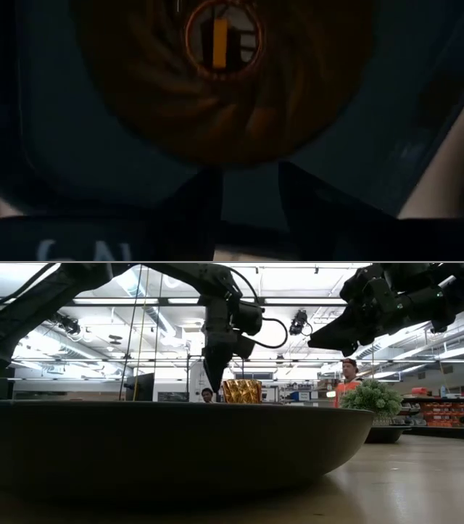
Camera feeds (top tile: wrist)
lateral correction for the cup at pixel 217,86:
Left.
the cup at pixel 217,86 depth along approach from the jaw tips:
8.0cm.
